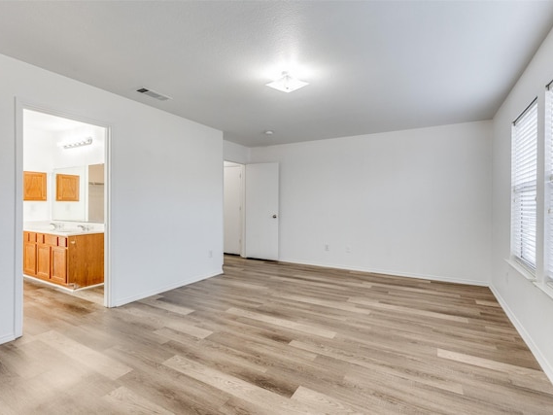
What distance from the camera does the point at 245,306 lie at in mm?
3480

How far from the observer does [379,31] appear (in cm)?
215

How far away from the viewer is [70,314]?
3140 millimetres

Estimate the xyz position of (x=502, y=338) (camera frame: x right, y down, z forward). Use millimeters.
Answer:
(2087, 1211, 2729)

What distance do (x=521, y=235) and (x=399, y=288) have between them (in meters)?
1.68

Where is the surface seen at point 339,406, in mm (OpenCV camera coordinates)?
(386, 1225, 1784)

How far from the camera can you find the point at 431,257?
15.9 ft

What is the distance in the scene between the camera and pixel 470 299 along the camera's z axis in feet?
12.6

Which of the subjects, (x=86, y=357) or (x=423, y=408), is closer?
(x=423, y=408)

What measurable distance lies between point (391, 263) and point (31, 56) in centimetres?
546

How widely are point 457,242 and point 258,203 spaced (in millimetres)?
3736

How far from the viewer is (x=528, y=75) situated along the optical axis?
2.70m

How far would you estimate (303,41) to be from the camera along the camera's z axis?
7.43ft

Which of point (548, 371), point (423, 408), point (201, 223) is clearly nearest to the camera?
point (423, 408)

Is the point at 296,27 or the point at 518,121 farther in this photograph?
the point at 518,121

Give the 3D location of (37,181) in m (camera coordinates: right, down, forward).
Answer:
(-4.26, -0.47, 4.99)

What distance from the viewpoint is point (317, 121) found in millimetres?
4480

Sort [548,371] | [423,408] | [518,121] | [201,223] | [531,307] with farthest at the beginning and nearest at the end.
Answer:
[201,223], [518,121], [531,307], [548,371], [423,408]

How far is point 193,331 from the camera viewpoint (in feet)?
9.06

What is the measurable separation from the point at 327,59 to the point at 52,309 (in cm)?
400

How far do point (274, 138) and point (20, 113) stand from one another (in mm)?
3828

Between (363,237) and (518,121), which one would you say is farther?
(363,237)

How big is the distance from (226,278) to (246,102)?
279 cm
